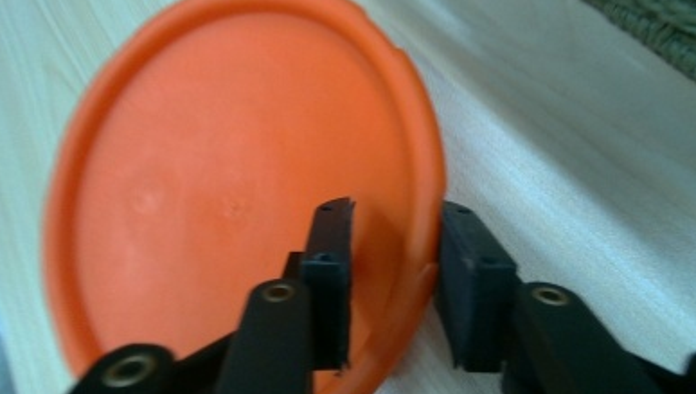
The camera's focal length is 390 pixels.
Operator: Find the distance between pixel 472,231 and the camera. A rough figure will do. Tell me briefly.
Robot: Around 77 millimeters.
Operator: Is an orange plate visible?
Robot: yes
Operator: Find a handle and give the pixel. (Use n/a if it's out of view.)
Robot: n/a
